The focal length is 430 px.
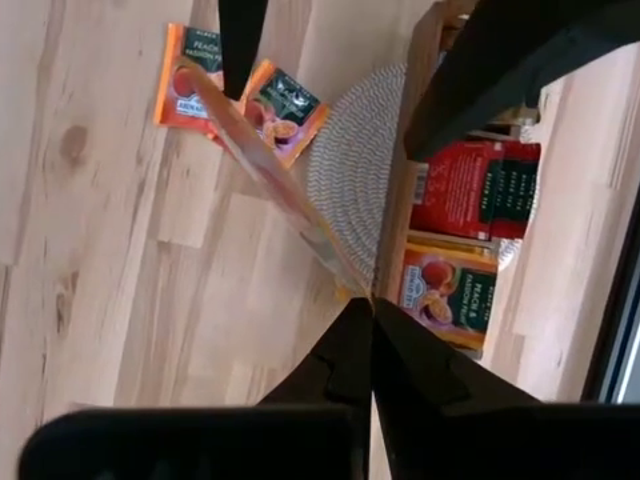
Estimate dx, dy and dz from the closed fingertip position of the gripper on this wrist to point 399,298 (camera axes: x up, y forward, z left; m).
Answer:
(-0.025, 0.217, -0.046)

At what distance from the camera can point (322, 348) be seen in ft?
0.25

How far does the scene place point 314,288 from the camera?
360 millimetres

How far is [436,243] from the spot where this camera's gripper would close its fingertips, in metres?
0.22

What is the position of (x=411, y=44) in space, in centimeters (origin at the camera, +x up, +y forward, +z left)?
(15.6, 34.2, -7.3)

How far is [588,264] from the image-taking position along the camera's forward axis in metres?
0.38

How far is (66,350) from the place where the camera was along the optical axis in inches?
13.68

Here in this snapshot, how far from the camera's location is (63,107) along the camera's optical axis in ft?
1.08

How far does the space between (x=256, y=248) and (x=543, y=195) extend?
0.25 metres

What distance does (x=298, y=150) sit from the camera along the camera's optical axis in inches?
13.46

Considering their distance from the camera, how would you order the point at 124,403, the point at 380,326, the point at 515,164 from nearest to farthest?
the point at 380,326, the point at 515,164, the point at 124,403

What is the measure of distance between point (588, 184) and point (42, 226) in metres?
0.45

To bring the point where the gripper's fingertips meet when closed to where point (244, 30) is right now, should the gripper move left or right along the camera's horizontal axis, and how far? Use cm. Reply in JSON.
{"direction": "left", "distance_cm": 3.1}

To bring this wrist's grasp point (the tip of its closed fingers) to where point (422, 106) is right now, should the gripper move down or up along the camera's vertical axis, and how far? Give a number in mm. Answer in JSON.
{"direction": "up", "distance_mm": 58}

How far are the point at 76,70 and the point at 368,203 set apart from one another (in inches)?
9.59

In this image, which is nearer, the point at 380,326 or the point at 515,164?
the point at 380,326

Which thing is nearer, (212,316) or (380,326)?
(380,326)

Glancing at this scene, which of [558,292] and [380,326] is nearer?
[380,326]

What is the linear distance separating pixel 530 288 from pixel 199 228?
0.947 feet

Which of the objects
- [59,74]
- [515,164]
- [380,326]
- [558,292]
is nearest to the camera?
[380,326]

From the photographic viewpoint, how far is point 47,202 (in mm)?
335

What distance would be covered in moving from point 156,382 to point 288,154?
21.4 cm

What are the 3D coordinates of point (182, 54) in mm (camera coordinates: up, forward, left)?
(141, 329, 104)

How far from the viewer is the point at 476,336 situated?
30.1 centimetres

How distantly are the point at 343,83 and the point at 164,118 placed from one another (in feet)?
0.46

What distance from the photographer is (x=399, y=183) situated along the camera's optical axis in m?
0.32

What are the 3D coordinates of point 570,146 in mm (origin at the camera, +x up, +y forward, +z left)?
(82, 367, -218)
